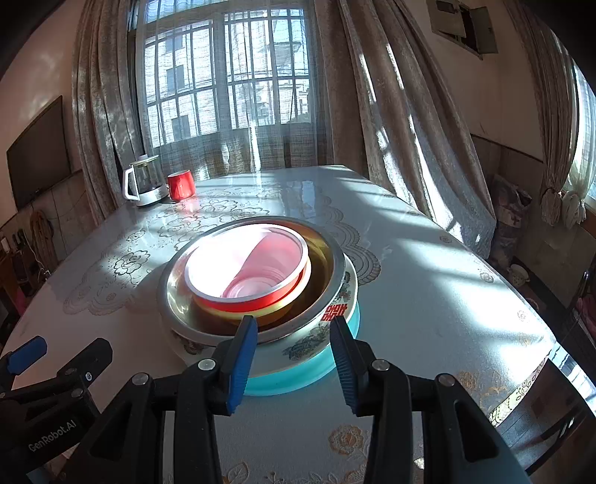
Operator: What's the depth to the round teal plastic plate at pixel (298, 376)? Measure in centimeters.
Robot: 16 cm
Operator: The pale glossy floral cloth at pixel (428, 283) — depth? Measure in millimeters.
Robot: 271 mm
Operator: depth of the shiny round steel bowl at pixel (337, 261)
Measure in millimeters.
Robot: 197 mm
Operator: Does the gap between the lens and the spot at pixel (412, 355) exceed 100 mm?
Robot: yes
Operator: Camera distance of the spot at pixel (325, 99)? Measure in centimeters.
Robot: 92 cm
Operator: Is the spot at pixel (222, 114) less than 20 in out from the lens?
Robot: no
